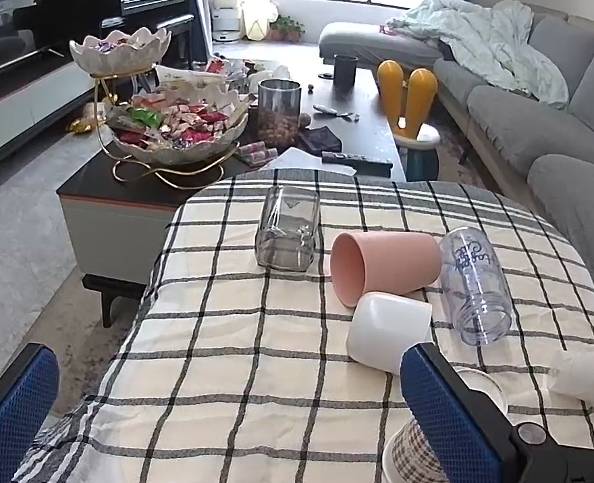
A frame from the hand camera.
Query: what depth is pixel <153, 95> at
Round it.
Result: ~85 cm
Query: How much farther from the viewer is pixel <572, 163> than pixel <417, 201>? Round it.
Result: ~44 cm
Query: When you look at this picture and think about how far things are from the camera, which would you say is nearer, pixel <524, 173> or pixel <458, 203>?
Result: pixel <458, 203>
